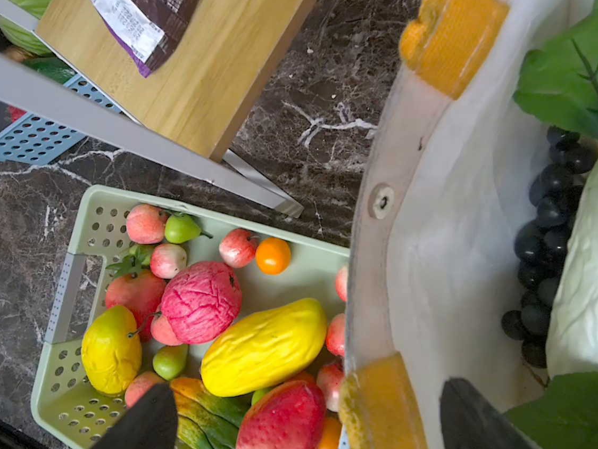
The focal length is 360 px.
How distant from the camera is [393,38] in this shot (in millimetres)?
330

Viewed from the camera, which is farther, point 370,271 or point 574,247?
point 574,247

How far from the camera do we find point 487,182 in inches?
8.24

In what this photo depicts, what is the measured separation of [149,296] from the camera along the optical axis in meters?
0.36

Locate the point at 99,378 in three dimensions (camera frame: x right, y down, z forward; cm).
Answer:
(-18.2, 13.1, 34.5)

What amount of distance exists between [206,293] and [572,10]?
0.30 metres

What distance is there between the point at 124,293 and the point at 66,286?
49 mm

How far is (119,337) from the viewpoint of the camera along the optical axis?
1.060 feet

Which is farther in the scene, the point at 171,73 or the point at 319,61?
the point at 319,61

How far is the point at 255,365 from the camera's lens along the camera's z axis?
0.30 m

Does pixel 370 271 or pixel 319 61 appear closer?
pixel 370 271

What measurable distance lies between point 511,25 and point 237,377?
29.0 cm

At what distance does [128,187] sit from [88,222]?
98mm

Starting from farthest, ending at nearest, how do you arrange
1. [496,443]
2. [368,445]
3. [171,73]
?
[171,73]
[368,445]
[496,443]

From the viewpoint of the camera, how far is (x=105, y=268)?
374 mm

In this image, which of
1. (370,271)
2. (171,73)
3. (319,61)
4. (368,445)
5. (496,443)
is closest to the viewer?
(496,443)

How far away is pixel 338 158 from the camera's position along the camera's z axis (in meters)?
0.34

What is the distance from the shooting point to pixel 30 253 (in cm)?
49.3

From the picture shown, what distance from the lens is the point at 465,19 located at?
132 millimetres

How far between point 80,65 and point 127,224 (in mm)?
165

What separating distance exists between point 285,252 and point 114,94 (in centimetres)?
18.0

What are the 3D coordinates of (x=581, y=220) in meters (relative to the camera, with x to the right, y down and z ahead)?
(0.154, -0.003, 0.190)

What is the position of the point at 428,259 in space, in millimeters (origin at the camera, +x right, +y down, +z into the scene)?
(70, 17, 192)
